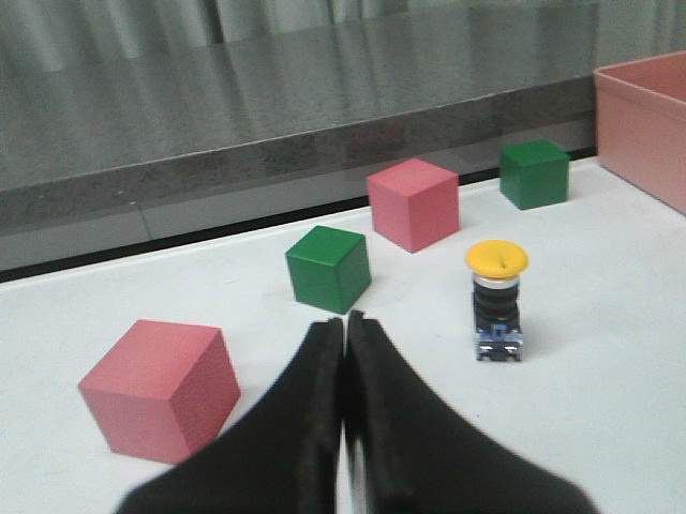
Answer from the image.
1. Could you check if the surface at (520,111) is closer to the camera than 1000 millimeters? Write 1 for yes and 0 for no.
1
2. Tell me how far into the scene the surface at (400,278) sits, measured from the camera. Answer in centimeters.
44.9 centimeters
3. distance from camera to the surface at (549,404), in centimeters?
32.0 centimeters
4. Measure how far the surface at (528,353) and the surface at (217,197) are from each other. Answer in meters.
0.324 meters
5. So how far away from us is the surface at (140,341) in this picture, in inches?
12.8 inches
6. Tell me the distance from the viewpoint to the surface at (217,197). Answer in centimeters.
52.6 centimeters
